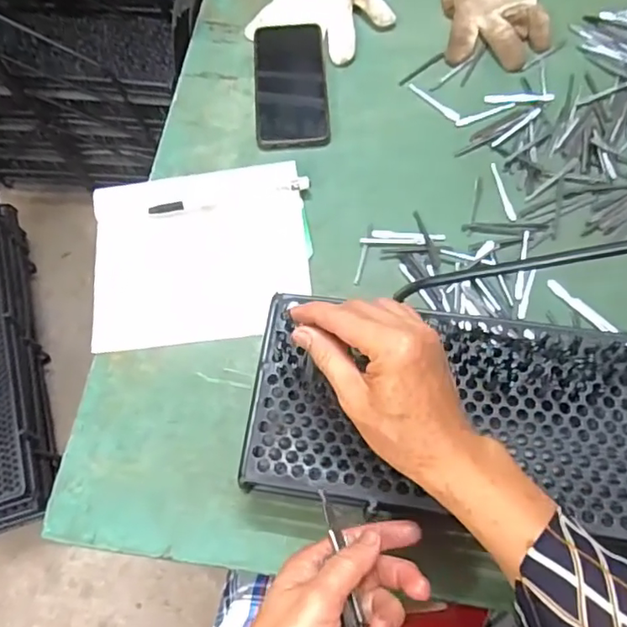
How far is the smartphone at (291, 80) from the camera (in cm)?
60.1
